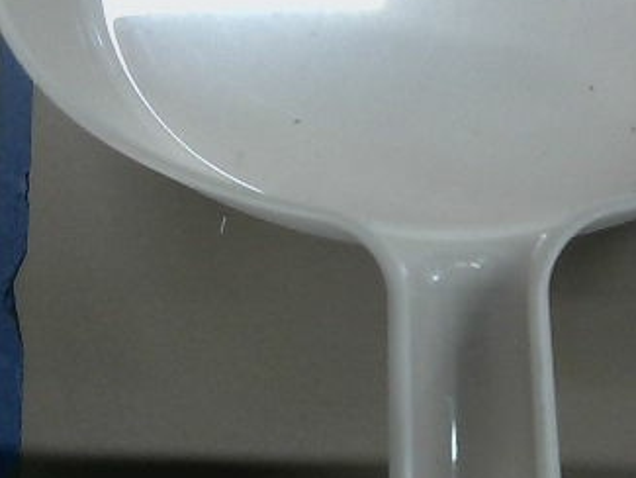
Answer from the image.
Depth ordering question: point (114, 386) in front of point (586, 108) relative to the camera? True or false?
false

Estimate the distance from the camera to point (267, 59).
227 mm

Based on this photo, what's the distance between point (267, 59) and point (310, 320)?
71 mm

From this vantage point, how far off is point (51, 382)?
259 mm

How far is point (51, 382) located from point (114, 386)?
18 mm

In this picture, how far from the camera is point (368, 400)?
249 mm

